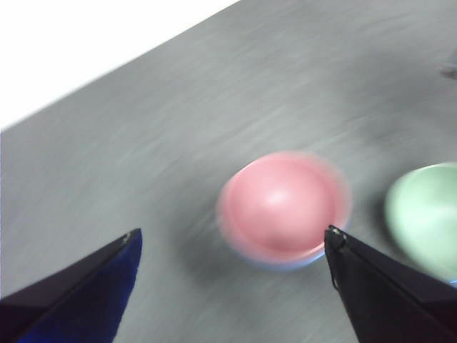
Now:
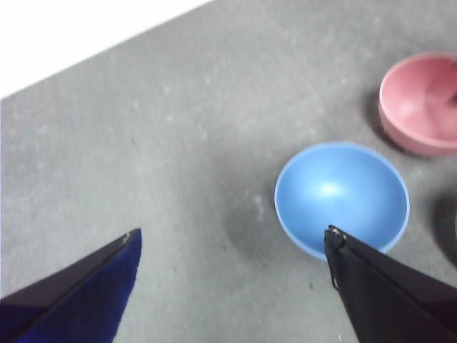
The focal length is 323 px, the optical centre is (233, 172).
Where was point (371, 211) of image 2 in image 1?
[314, 220]
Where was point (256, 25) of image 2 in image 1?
[202, 64]
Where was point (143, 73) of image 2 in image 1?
[99, 117]
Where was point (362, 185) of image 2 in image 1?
[304, 198]
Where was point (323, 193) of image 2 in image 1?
[272, 209]
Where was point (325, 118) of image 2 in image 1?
[270, 141]
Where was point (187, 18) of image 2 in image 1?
[137, 63]
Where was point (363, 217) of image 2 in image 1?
[308, 227]
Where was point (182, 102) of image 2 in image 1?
[137, 140]
